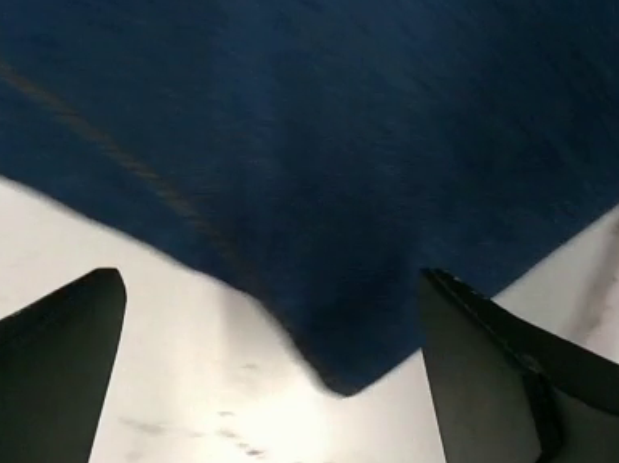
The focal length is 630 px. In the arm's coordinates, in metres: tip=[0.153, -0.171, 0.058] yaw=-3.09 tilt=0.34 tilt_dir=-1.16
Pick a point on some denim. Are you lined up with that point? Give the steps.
Denim: pixel (327, 57)
Going straight down, the gripper lands at: (289, 188)
Gap right in the image: about 0.010 m
Gap up in the image: about 0.041 m
Image right, in the arm's axes = (cos(yaw), sin(yaw)) = (cos(-3.09), sin(-3.09)) = (-0.999, -0.052)
Image up, in the arm's axes = (-sin(yaw), cos(yaw)) = (0.052, -0.999)
Move = gap right * image right + gap up * image up = 0.010 * (-0.999, -0.052) + 0.041 * (0.052, -0.999) = (-0.008, -0.041) m
Target = tip + move = (0.153, -0.171) + (-0.008, -0.041) = (0.145, -0.212) m
Distance to move = sqrt((-0.008)^2 + (-0.041)^2) = 0.042 m
Lined up (within 0.02 m)? 0.042 >= 0.02, so no
